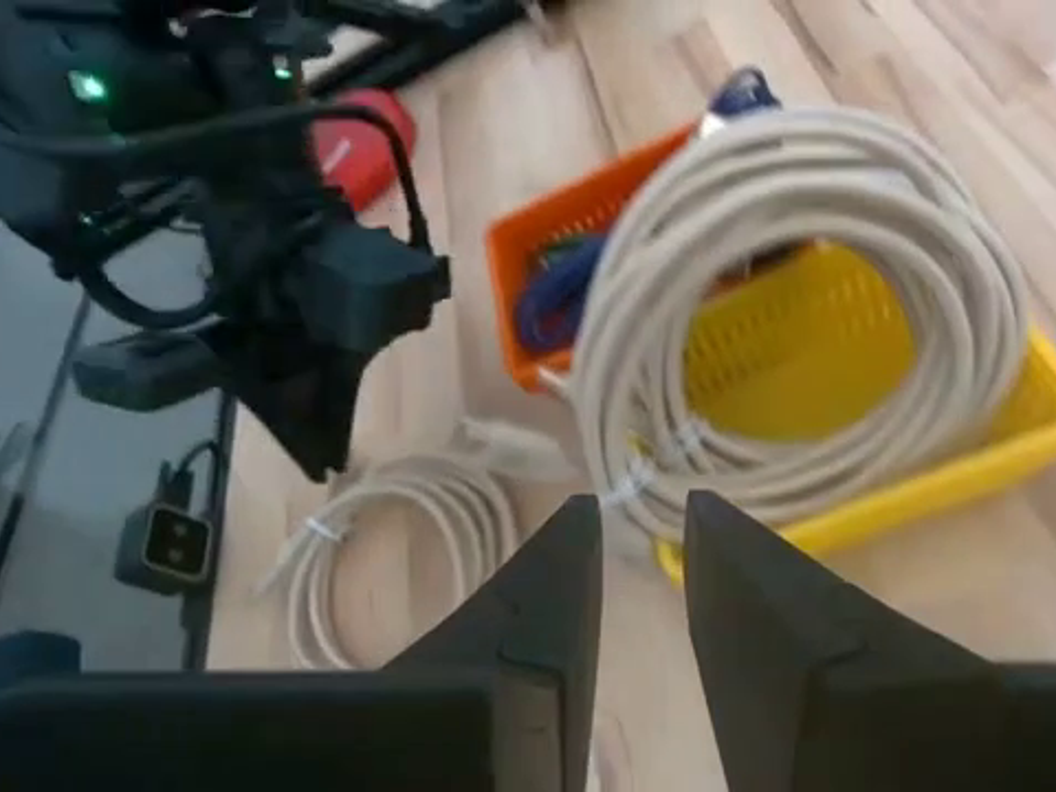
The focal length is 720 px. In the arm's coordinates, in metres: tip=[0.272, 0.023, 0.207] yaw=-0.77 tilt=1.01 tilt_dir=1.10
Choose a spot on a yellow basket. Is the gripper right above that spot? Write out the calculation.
Yellow basket: at (799, 353)
Where the gripper would land: (840, 730)
Offset right in the picture ≈ 0.015 m (measured parallel to the ground, though from here the point appears left of the landing spot)
Offset up in the picture ≈ 0.167 m
Picture right, in the arm's axes = (cos(yaw), sin(yaw)) = (cos(-0.77), sin(-0.77)) = (0.718, -0.696)
Picture up, in the arm's axes = (-sin(yaw), cos(yaw)) = (0.696, 0.718)
Move = offset right × picture right + offset up × picture up = 0.015 × (0.718, -0.696) + 0.167 × (0.696, 0.718) = (0.127, 0.109) m
Goal = tip + move = (0.272, 0.023) + (0.127, 0.109) = (0.399, 0.132) m
Distance to move = √(0.127² + 0.109²) = 0.167 m
Lined up (within 0.02 m)? 0.167 ≥ 0.02, so no
